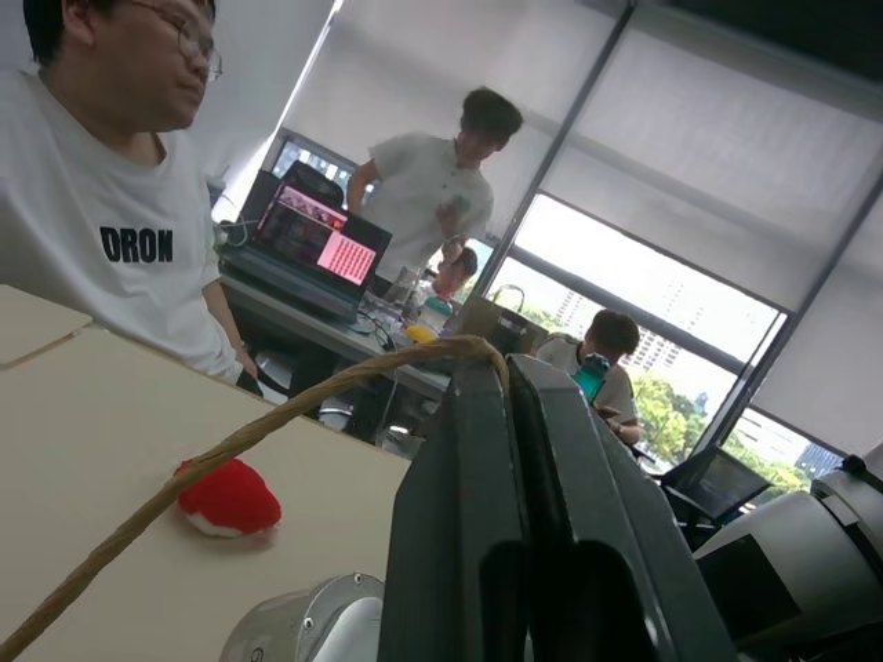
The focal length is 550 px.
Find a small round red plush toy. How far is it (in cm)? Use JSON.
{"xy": [218, 513], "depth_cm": 39.2}
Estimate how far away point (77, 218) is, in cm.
76.4
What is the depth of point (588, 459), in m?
0.065
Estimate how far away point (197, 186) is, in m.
0.941
